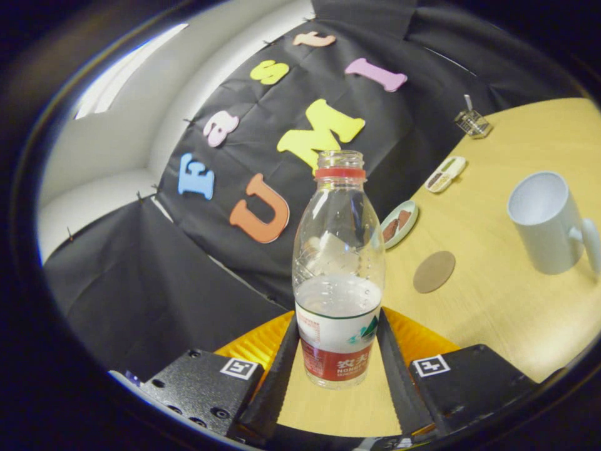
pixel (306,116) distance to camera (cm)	85
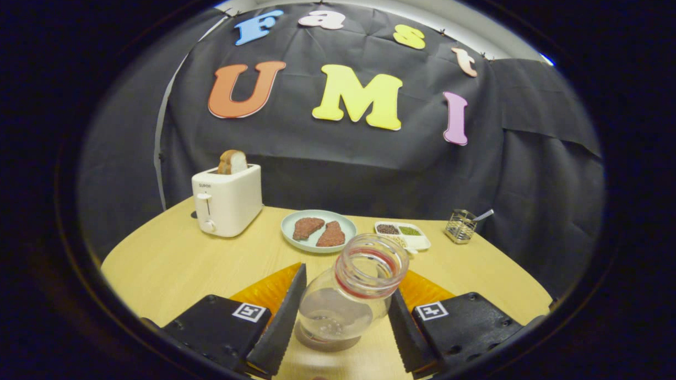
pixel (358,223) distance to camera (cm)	56
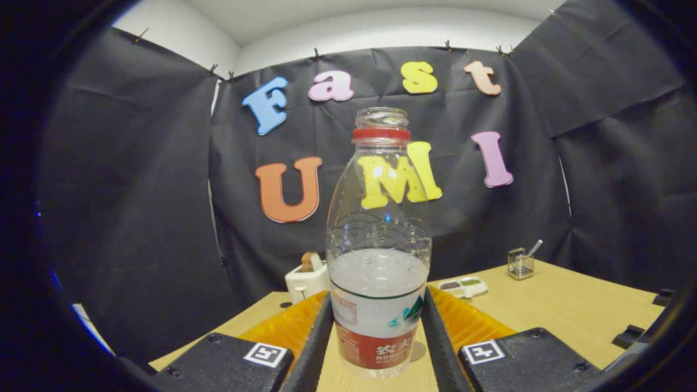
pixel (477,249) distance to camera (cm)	88
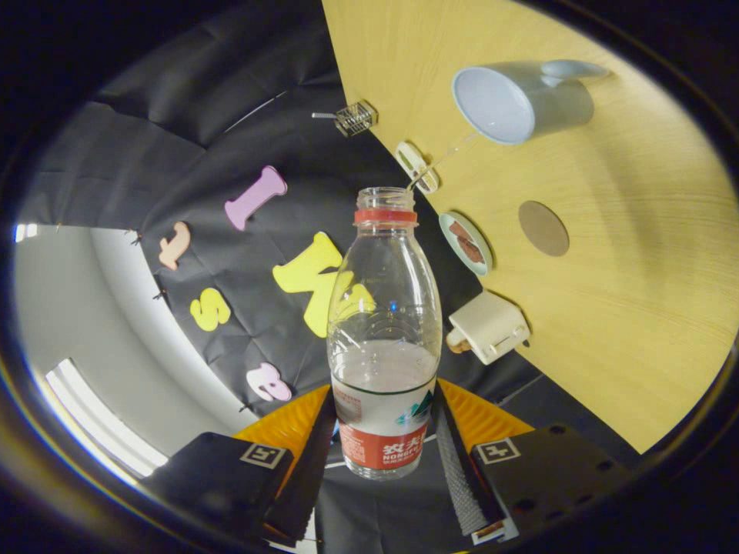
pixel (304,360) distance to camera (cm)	103
